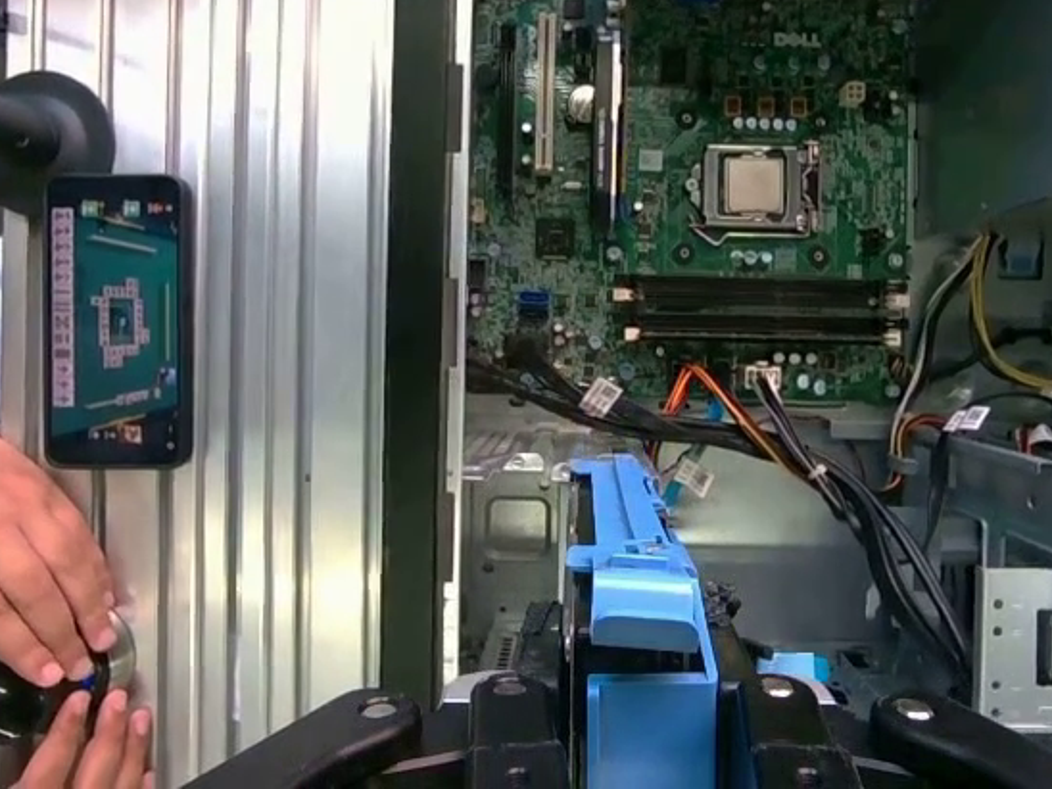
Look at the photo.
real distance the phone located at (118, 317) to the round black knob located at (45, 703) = 209 mm
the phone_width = 82 mm
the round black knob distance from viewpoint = 400 mm
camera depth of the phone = 424 mm
